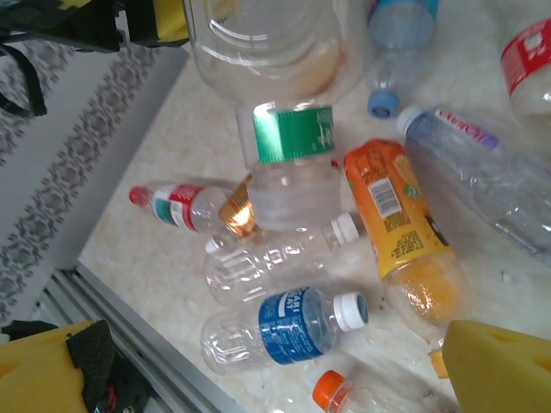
Figure out the distance from the fingertips to the blue-labelled bottle at <288, 327>. Measure in cm. Return JSON. -> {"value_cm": 20.5}
Report fingertip-to-orange-labelled bottle at <392, 215> range. Measure in cm. Return JSON. -> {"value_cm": 21.0}
